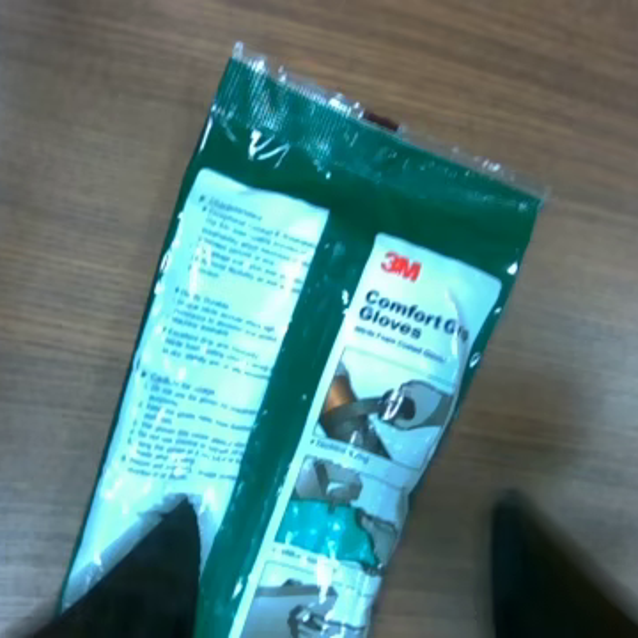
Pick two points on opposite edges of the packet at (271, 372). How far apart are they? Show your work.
True size: about 12.6 cm
Endpoints: (142, 322), (439, 438)
Size in pixels = sqrt((439 - 142)^2 + (438 - 322)^2) = 319 px
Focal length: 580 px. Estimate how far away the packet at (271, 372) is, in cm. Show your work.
Distance = focal length * true size / size in pixels = 580 * 12.6 / 319 = 22.9 cm
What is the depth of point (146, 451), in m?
0.214
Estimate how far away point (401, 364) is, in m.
0.235
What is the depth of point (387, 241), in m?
0.225
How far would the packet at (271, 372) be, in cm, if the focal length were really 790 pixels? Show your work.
Distance = focal length * true size / size in pixels = 790 * 12.6 / 319 = 31.2 cm
